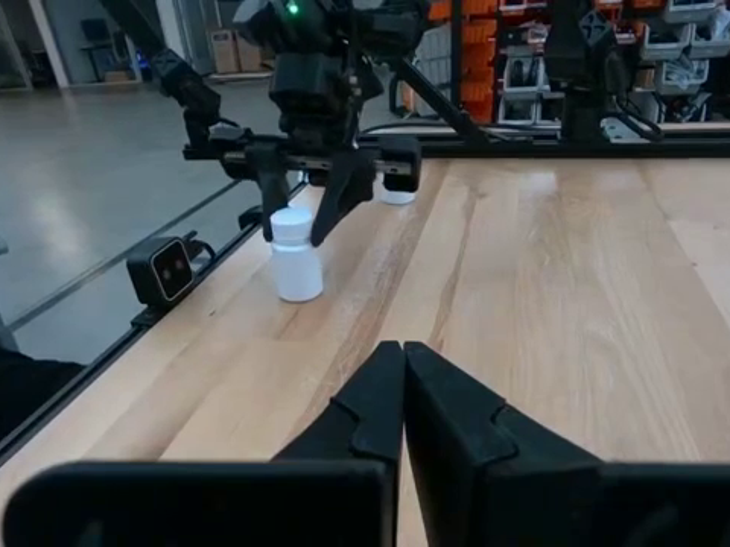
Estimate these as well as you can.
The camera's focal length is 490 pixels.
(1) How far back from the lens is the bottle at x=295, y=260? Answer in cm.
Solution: 40 cm
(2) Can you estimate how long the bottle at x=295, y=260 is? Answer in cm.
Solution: 8 cm
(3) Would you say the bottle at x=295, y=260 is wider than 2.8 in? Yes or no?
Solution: no
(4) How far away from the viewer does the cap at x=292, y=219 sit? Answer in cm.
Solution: 39 cm
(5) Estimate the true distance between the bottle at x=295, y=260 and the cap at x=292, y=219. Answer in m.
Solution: 0.03 m
